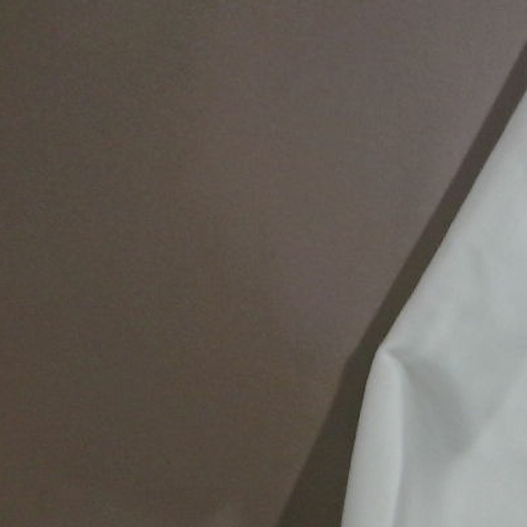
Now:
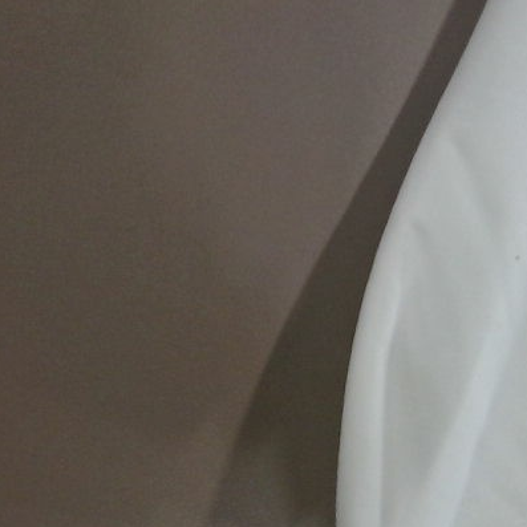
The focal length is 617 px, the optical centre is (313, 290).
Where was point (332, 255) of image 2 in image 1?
[391, 317]
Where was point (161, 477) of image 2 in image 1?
out of view
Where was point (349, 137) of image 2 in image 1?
[414, 187]
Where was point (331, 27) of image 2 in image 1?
[397, 66]
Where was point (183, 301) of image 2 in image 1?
[226, 365]
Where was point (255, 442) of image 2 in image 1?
[299, 526]
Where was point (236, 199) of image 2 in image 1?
[288, 253]
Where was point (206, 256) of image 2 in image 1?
[253, 315]
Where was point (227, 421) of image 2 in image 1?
[269, 501]
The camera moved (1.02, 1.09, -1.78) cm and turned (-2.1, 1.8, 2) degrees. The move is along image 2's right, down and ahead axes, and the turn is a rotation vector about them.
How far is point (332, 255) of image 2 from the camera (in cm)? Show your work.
In image 1: (391, 317)
Lens distortion: small
With the camera's turn undone = (391, 317) rotated by (2.1, -1.8, -2) degrees = (372, 292)
Shift in x = 372 - 332 = 40 px
Pixels from centre = 372 - 313 = 59 px
Depth = (focal length * move right - pixels from centre * move ahead) / shift = (617 * 1.02 - 59 * (-1.78)) / 40 = (629.34 - (-105.02)) / 40 = 734.36 / 40 = 18.4 cm
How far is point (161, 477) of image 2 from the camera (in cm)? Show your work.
In image 1: out of view, so can't triangulate
Depth by eye ≈ 17.3 cm
